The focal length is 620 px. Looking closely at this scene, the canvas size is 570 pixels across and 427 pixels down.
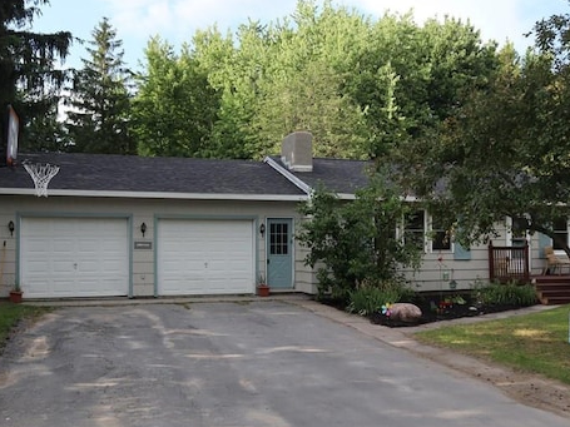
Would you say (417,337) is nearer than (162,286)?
Yes

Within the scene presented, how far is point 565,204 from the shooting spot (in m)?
8.64

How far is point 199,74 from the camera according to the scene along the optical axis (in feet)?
125

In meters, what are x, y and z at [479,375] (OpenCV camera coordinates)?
(2.43, 2.02, 7.60)

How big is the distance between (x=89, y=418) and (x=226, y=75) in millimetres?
36747

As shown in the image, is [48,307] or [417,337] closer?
[417,337]

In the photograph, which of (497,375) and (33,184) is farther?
(33,184)

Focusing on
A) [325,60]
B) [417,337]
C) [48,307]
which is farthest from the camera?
[325,60]

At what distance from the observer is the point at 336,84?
31.4 m

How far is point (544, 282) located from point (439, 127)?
26.1 ft

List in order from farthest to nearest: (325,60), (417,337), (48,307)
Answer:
(325,60)
(48,307)
(417,337)

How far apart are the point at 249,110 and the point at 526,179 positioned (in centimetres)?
2782

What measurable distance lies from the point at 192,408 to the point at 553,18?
6942 millimetres

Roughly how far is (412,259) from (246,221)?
4.57 meters

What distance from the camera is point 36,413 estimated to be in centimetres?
582

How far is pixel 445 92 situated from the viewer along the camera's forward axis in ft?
114

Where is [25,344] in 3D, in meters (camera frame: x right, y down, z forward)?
(-3.80, 1.93, 9.23)

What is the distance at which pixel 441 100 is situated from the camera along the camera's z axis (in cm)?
3533

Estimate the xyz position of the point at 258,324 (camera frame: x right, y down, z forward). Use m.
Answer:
(-0.48, 2.03, 11.27)

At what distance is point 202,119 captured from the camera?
3654cm

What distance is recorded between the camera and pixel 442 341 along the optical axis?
9909 millimetres

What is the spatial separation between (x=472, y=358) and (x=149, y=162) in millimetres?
12527

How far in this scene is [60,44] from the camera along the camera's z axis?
1770cm
